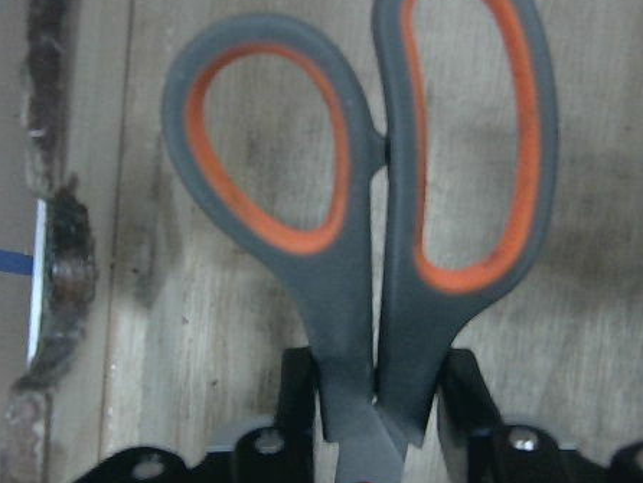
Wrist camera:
- shallower of point [451, 290] and point [143, 338]: Point [451, 290].
- point [120, 147] distance from lens: 5.8 inches.
- point [326, 43] depth: 5.0 inches.
- point [191, 87] depth from viewpoint: 4.9 inches.
- sensor-to-point [369, 371] distance: 5.4 inches.
- point [601, 358] depth estimate: 7.9 inches.
